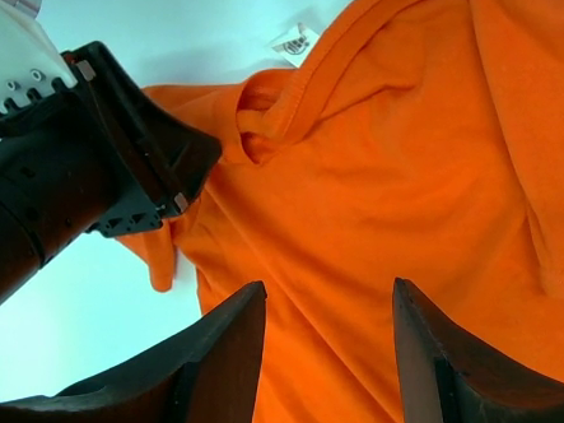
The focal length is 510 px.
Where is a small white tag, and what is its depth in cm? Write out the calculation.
Location: (297, 43)
Endpoints: (284, 57), (307, 27)
Size in the image = √((307 − 284)² + (57 − 27)²) = 38 px
Real size ≈ 2.5 cm
Distance = focal length × real size ÷ size in the image = 510 × 2.5 ÷ 38 = 33.6 cm
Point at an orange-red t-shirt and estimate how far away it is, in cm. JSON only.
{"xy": [494, 136], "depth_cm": 29.7}
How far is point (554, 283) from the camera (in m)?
0.273
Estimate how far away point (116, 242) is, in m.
0.479
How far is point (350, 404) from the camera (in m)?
0.376
